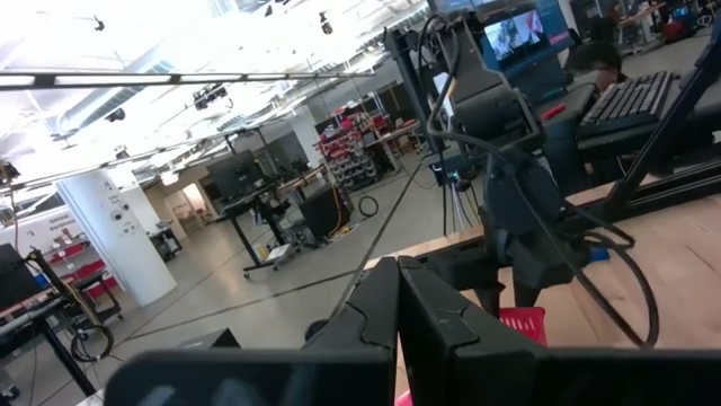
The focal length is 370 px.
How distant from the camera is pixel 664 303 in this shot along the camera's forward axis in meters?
0.413

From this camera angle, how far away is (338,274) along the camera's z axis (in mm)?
3354

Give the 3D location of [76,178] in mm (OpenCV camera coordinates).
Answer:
(-3691, -354, 4629)

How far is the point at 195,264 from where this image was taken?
5.718 m

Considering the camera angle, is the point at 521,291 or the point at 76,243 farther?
the point at 76,243

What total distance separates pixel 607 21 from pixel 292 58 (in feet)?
13.847

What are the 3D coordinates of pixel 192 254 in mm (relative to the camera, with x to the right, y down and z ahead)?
(-2763, 770, 5848)

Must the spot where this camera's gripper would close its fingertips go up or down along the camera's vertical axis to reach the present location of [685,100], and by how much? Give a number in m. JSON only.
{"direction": "up", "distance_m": 0.178}

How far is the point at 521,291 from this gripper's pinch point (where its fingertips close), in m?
0.365

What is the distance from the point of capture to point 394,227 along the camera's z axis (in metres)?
3.826

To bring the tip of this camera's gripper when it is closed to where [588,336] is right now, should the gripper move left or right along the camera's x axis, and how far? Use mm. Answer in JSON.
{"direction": "right", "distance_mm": 250}

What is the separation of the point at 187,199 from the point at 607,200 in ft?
19.254

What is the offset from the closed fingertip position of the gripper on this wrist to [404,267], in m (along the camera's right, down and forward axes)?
(0.001, -0.003, -0.014)

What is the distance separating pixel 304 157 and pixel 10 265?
3586 millimetres

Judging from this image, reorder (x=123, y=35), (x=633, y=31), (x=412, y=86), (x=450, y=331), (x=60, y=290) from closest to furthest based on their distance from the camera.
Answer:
(x=450, y=331) < (x=412, y=86) < (x=60, y=290) < (x=123, y=35) < (x=633, y=31)

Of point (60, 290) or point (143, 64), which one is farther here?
point (143, 64)

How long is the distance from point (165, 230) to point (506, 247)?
239.01 inches

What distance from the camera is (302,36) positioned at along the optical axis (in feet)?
16.249

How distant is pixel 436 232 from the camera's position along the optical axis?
3.150 m

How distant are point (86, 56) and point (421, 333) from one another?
4.727 meters

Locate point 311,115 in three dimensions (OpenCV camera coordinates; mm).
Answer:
(-778, -1349, 5428)

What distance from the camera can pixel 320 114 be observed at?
5.433 meters

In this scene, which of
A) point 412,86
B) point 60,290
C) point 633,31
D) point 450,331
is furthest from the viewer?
point 633,31

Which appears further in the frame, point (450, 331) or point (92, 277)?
point (92, 277)

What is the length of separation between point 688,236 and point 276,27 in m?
5.248

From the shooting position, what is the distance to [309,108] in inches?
212.83

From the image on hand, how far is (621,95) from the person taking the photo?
0.955m
